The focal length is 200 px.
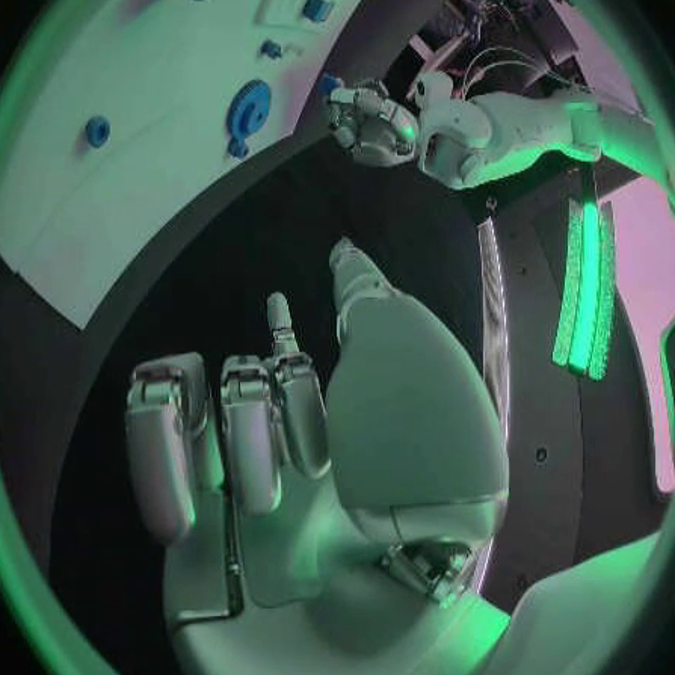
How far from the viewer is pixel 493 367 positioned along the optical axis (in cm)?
126.5

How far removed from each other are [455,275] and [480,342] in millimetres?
494

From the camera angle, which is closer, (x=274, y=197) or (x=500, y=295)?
(x=274, y=197)

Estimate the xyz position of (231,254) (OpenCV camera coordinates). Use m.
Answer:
(-0.182, -0.115, 0.313)

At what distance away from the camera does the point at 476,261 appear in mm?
1700

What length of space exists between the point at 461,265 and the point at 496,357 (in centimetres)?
63.8

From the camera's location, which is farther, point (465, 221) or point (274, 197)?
point (465, 221)

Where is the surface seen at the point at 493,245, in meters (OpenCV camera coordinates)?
(1.710, -0.807, 1.777)

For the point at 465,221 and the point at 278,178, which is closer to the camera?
the point at 278,178

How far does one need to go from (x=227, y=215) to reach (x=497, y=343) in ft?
5.867

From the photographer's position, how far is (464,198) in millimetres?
2012

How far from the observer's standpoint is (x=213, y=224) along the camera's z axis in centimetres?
28.7

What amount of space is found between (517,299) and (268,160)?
1.938 metres

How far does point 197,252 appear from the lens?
0.267 metres

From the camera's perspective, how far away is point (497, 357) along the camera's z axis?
1.271 m

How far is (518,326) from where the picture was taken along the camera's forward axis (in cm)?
123.2

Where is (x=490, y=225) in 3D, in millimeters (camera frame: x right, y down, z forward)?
(1845, -1077, 1924)

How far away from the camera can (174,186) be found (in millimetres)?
147

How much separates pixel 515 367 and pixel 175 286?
1779 mm

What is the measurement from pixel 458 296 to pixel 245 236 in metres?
1.363

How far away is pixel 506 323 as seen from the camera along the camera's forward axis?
4.360 feet
